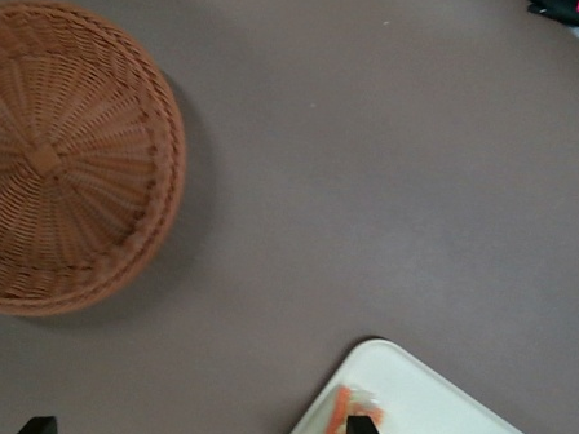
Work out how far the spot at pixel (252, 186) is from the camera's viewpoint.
around 516 mm
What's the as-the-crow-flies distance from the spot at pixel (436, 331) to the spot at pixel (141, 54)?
around 400 mm
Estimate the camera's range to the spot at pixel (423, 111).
around 522 mm
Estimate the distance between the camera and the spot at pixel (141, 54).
around 454 mm
